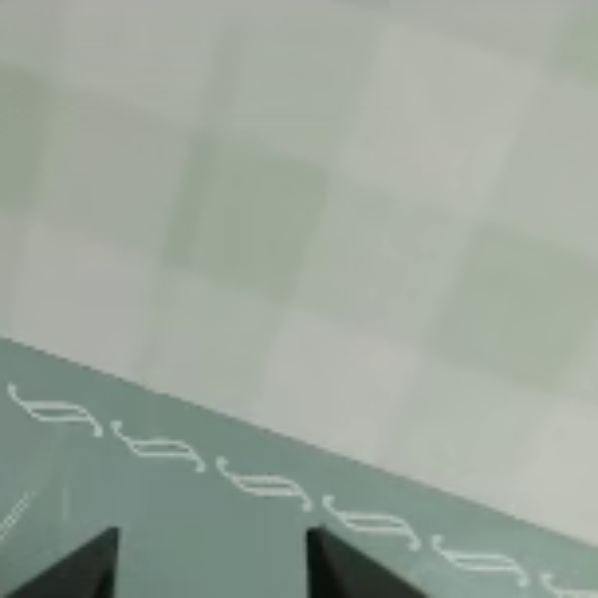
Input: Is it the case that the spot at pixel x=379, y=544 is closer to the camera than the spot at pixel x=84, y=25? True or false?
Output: false
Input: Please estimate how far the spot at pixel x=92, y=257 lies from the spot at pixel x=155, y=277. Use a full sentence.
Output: In the real scene, the spot at pixel x=92, y=257 and the spot at pixel x=155, y=277 are separated by 20 mm, point to point.
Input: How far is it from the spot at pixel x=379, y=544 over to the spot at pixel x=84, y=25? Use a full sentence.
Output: The spot at pixel x=379, y=544 and the spot at pixel x=84, y=25 sit about 178 mm from each other.
